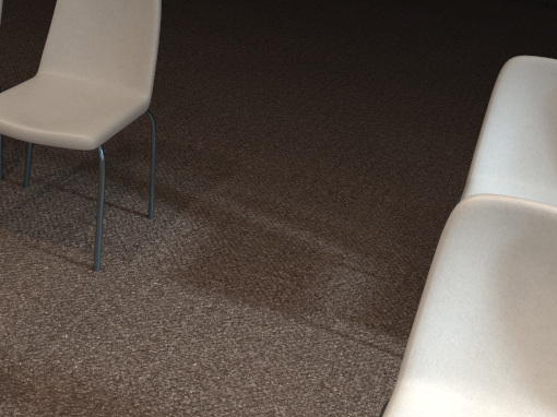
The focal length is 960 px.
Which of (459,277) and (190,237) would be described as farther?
(190,237)

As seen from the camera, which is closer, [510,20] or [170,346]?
[170,346]

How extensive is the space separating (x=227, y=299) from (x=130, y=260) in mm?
385

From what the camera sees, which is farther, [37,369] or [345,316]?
[345,316]

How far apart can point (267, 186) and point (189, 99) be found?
0.98 metres

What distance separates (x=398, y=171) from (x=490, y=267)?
2273mm

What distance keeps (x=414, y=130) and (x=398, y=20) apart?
7.18 feet

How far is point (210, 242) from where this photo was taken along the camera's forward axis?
3.55 metres

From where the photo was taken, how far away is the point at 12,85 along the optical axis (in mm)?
4693

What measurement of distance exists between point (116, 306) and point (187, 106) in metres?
1.77

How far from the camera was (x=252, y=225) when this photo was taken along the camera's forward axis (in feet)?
12.2

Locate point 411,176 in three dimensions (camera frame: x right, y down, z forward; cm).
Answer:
(59, -14, 429)

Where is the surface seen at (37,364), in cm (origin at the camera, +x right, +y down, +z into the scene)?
(-65, 41, 285)

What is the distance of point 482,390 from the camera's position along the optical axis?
210cm

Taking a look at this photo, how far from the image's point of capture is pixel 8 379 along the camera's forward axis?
278 cm

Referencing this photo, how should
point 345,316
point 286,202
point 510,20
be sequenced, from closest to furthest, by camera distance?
point 345,316 < point 286,202 < point 510,20

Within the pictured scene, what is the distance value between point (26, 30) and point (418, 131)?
231 centimetres

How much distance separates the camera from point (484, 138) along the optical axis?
3.10 m

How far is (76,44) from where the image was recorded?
3500 mm

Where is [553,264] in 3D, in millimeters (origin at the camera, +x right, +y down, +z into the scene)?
(574, 120, 2015)

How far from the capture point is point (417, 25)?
22.0 ft

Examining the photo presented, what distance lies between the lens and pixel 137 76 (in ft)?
11.3

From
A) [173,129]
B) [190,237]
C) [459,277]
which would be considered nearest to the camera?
[459,277]
